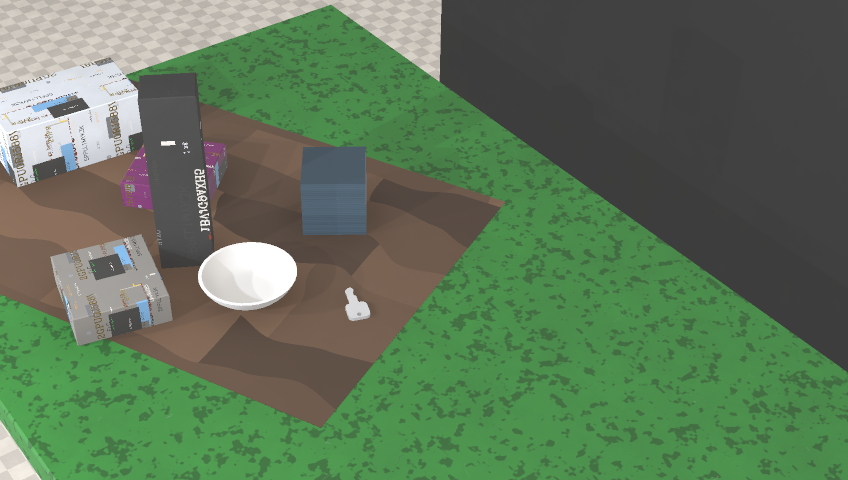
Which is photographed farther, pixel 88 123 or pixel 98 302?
pixel 88 123

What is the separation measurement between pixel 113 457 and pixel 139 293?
5.90 inches

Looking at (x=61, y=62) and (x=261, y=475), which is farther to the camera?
(x=61, y=62)

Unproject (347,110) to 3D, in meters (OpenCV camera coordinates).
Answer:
(-0.076, -0.128, 1.326)

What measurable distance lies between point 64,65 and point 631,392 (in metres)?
2.198

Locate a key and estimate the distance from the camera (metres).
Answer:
[356,307], 1.093 metres

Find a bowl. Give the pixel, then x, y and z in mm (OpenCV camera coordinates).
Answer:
(247, 275), at (-148, 30, 1121)

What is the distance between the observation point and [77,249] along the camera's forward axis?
3.775 ft

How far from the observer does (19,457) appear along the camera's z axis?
2054 millimetres

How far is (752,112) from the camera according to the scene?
1260 millimetres

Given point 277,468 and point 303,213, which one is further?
point 303,213

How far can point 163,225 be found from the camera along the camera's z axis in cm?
110.3

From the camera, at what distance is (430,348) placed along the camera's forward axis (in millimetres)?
1061

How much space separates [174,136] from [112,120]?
0.206 m

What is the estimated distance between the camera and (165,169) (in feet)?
3.508

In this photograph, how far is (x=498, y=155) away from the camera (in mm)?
1269

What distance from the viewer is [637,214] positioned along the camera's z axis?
1459 mm

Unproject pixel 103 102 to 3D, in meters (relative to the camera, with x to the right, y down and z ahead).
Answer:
(-0.292, -0.125, 1.222)

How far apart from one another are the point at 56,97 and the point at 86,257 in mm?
203
